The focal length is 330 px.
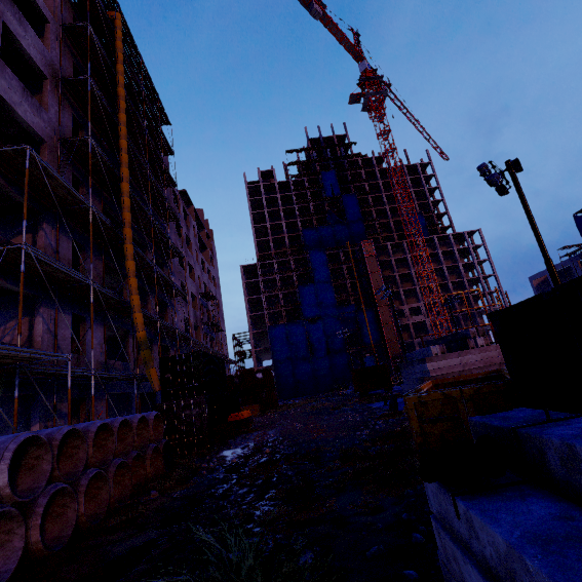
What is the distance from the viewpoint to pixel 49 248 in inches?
609

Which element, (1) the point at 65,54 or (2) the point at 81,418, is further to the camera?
(1) the point at 65,54

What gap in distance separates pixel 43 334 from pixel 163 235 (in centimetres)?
1555

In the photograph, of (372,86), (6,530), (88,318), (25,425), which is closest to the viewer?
(6,530)

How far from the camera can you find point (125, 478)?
9.33 m

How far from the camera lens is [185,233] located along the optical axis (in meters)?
43.4

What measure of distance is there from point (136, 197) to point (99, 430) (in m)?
17.6

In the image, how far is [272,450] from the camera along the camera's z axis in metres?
12.9

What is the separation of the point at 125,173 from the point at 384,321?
2409 inches

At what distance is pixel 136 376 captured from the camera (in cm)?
1795

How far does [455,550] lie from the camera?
2503 millimetres

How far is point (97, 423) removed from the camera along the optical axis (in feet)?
27.9

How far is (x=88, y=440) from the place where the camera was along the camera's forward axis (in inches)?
318

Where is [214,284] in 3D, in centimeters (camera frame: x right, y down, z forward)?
(-1409, -107, 6114)

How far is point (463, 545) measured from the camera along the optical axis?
7.96 ft

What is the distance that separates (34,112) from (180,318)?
21353mm

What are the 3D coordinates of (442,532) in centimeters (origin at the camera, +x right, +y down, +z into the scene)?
(130, 207, 274)

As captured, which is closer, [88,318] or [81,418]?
[81,418]

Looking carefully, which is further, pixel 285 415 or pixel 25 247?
pixel 285 415

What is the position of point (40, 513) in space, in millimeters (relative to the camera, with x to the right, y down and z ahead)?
(-4498, 4018, 6012)

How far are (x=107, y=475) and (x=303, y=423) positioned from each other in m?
12.5

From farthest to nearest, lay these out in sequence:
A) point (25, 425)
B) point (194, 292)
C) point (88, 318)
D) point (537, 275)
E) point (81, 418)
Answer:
point (537, 275) > point (194, 292) > point (88, 318) > point (81, 418) > point (25, 425)

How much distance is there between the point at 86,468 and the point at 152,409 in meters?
8.09
